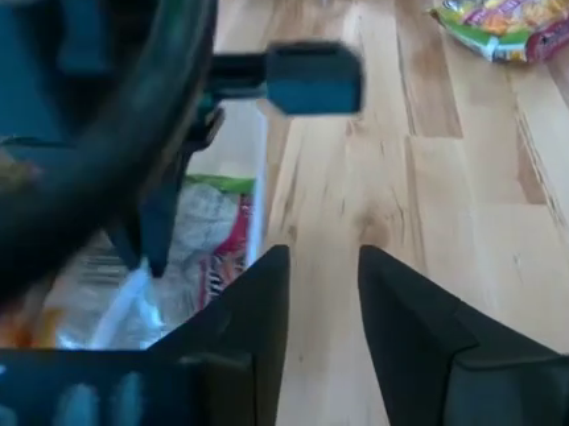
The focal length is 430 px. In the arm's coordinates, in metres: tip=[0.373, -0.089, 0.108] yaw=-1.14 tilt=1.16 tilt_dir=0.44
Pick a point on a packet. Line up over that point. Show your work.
Packet: pixel (518, 19)
Going straight down, the gripper lands at: (323, 425)
Gap right in the image ≈ 0.188 m
Gap up in the image ≈ 0.312 m
Image right, in the arm's axes = (cos(yaw), sin(yaw)) = (cos(-1.14), sin(-1.14)) = (0.418, -0.909)
Image up, in the arm's axes = (-sin(yaw), cos(yaw)) = (0.909, 0.418)
Move = gap right * image right + gap up * image up = 0.188 * (0.418, -0.909) + 0.312 * (0.909, 0.418) = (0.362, -0.040) m
New position = tip + move = (0.373, -0.089) + (0.362, -0.040) = (0.735, -0.129) m
Length of the move = sqrt(0.362^2 + (-0.040)^2) = 0.364 m
Already lined up (within 0.02 m)? 0.364 >= 0.02, so no
